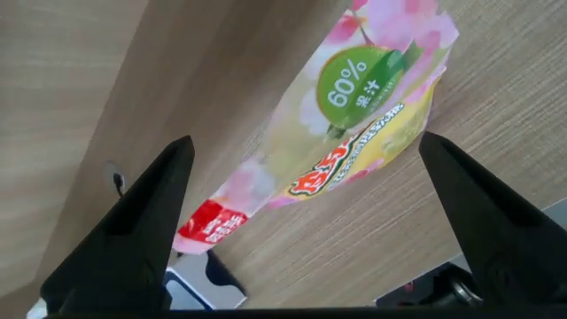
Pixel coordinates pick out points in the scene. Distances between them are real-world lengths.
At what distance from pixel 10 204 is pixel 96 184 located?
14.8cm

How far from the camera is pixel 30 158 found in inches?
18.97

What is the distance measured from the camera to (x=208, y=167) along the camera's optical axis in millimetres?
412

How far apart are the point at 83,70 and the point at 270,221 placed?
1.163 ft

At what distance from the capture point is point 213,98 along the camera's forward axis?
0.388 meters

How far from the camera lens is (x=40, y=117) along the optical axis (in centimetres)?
43.6

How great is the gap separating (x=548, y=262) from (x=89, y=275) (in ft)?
0.334

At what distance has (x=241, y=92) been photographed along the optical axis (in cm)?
36.6

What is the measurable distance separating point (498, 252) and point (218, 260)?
0.412 meters

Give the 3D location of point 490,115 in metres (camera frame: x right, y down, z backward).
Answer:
(0.183, -0.037, -0.252)

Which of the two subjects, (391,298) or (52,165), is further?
(52,165)

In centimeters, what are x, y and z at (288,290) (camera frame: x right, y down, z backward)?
(0.7, 17.9, -38.8)

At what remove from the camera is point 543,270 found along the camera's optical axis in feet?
0.203

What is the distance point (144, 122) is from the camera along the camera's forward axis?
462 millimetres

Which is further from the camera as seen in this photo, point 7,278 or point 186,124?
point 7,278

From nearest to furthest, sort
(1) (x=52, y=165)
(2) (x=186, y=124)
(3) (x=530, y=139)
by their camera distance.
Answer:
(3) (x=530, y=139)
(2) (x=186, y=124)
(1) (x=52, y=165)

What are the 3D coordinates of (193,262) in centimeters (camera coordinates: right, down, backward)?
(-12.7, 15.0, -40.9)

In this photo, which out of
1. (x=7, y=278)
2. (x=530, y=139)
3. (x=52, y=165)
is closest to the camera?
(x=530, y=139)

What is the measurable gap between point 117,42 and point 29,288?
0.794m

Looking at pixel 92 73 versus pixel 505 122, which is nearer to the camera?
pixel 505 122

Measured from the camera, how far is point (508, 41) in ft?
0.782

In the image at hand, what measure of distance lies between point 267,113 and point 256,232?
0.162 m

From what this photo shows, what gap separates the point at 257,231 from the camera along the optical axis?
39.3 cm
